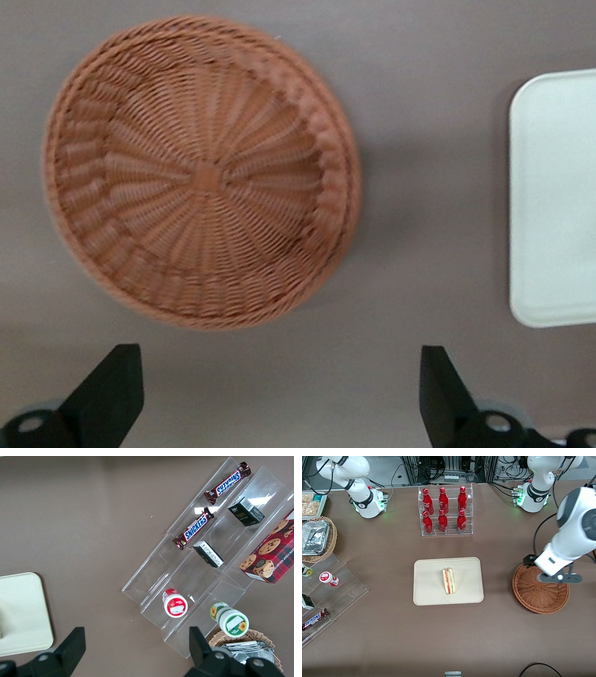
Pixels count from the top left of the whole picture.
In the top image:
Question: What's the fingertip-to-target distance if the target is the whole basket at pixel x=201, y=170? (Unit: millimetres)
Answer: The whole basket at pixel x=201, y=170 is 333 millimetres away.

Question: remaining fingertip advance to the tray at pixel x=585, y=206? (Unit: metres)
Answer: 0.320 metres forward.

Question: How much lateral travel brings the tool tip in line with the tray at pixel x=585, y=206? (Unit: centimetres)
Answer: It's 28.6 centimetres to the right.

